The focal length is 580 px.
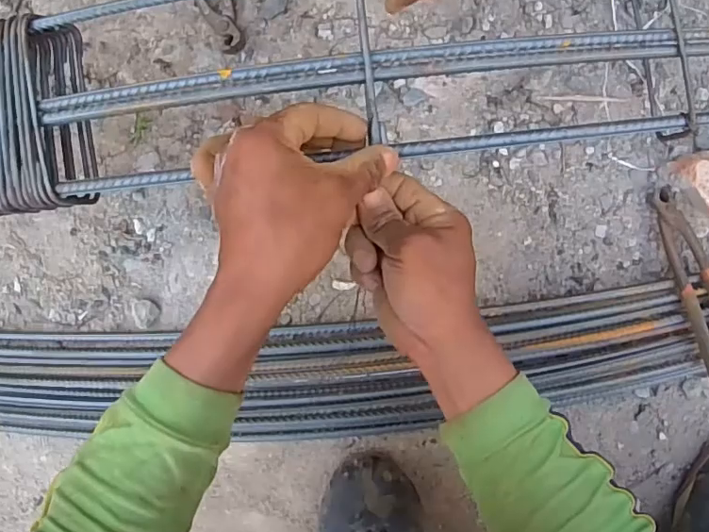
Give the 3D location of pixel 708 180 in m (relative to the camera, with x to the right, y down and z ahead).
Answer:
(0.358, -0.071, 0.503)

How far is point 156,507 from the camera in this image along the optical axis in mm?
281

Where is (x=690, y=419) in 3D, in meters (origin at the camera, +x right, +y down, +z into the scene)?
(0.364, 0.184, 0.545)

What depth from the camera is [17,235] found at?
572mm

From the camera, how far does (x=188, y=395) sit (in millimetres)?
292

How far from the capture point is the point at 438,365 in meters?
0.367

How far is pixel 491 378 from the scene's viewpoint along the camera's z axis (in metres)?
0.361

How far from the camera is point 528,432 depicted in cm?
35.4

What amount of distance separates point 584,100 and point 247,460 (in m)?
0.505

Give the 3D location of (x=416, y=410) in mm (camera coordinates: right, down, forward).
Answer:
(58, 137, 532)

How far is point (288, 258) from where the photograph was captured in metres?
0.299

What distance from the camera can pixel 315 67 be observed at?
356 mm

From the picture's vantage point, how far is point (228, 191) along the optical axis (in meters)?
0.299
